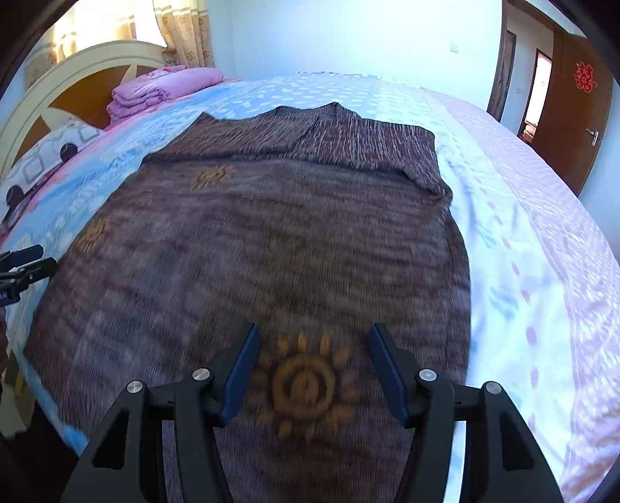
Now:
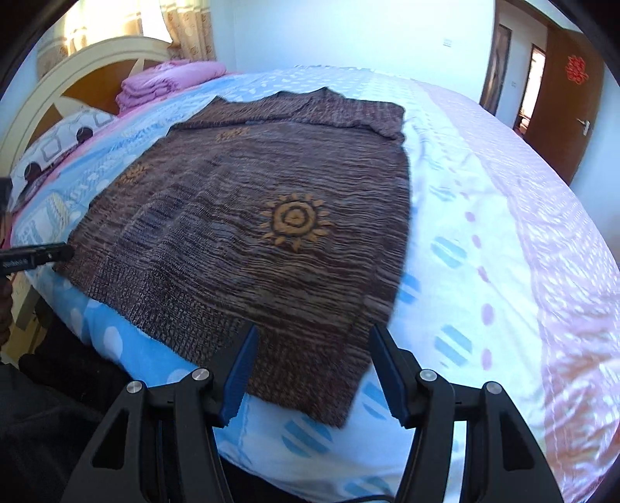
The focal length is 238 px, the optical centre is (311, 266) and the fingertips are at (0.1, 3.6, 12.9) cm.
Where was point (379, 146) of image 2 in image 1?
[420, 209]
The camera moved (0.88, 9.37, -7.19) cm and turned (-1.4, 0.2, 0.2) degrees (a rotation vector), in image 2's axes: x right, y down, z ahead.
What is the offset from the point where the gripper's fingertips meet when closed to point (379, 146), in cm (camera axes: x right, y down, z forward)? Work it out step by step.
Same point in image 1: (420, 209)
Lens distortion: too large to triangulate
Depth by eye ≈ 25.5 cm
Right of the camera ≈ 8.3 cm
Down from the camera ≈ -14.6 cm
Offset = (right, down, depth) - fingertips = (8.3, -14.6, 25.5) - (0.1, 3.6, 12.9) = (8.2, -18.2, 12.6) cm
Would closing now pinch that exact spot? no
